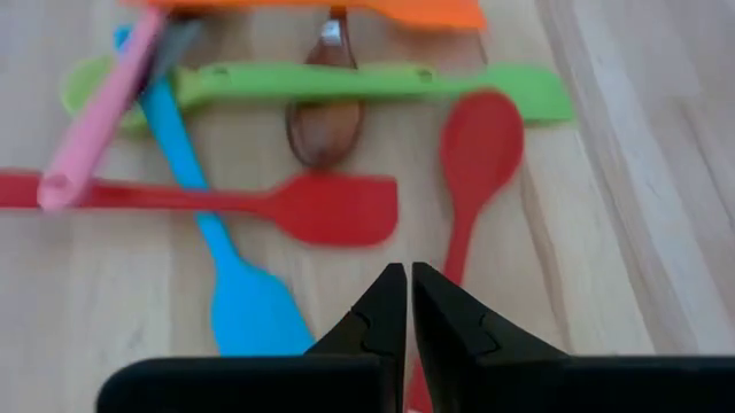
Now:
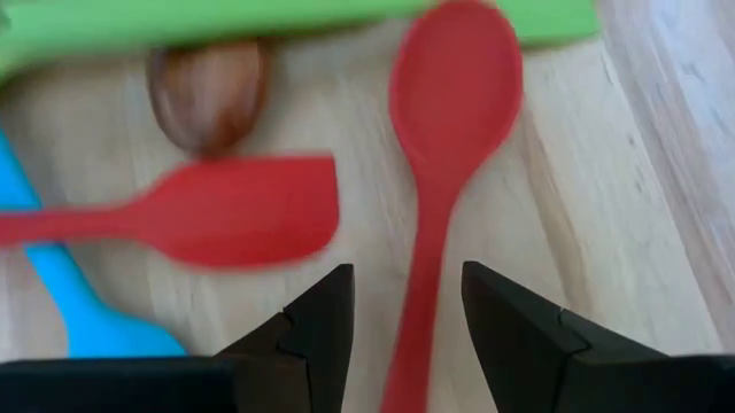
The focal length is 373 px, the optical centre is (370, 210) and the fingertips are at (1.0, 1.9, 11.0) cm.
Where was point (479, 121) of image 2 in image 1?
[496, 168]
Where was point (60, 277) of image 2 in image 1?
[215, 236]
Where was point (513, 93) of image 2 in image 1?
[517, 152]
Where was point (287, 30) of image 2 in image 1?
[376, 99]
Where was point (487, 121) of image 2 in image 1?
[501, 168]
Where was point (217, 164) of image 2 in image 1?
[322, 176]
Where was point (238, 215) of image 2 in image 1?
[333, 210]
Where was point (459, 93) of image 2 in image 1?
[485, 149]
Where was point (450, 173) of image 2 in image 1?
[476, 198]
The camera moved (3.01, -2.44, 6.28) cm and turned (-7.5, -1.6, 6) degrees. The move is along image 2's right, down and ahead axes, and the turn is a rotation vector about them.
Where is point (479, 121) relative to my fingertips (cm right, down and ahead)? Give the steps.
In image 1: (496, 168)
Lens distortion: small
Corrected for the turn = (496, 168) rotated by (7.5, 1.6, -6) degrees = (503, 103)
Parallax in x = 503 - 479 = 24 px
Pixels from centre = 503 - 370 = 133 px
Depth = (focal length * move right - pixels from centre * move ahead) / parallax = (373 * 3.01 - 133 * 6.28) / 24 = (1122.73 - 835.24) / 24 = 287.49 / 24 = 12.0 cm
Right of the camera = (x - centre x) * depth / focal length = (479 - 370) * 12.0 / 373 = 3.5 cm
Down from the camera = (y - centre y) * depth / focal length = (121 - 210) * 12.0 / 373 = -2.9 cm
From the fingertips = (right, down, depth) - fingertips = (3.5, -2.9, 12.0) - (1.0, 1.9, 11.0) = (2.5, -4.8, 1.0) cm
Would the fingertips close on that exact spot? no
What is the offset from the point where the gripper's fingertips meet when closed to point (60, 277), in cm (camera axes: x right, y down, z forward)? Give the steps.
In image 1: (215, 236)
Lens distortion: small
Corrected for the turn = (215, 236) rotated by (7.5, 1.6, -6) degrees = (229, 202)
Parallax in x = 229 - 60 = 169 px
Pixels from centre = 229 - 370 = -141 px
Depth = (focal length * move right - pixels from centre * move ahead) / parallax = (373 * 3.01 - (-141) * 6.28) / 169 = (1122.73 - (-885.48)) / 169 = 2008.21 / 169 = 11.9 cm
Right of the camera ≈ -10.1 cm
Down from the camera ≈ 2.1 cm
From the fingertips = (right, down, depth) - fingertips = (-10.1, 2.1, 11.9) - (1.0, 1.9, 11.0) = (-11.1, 0.2, 0.9) cm
Would the fingertips close on that exact spot? no
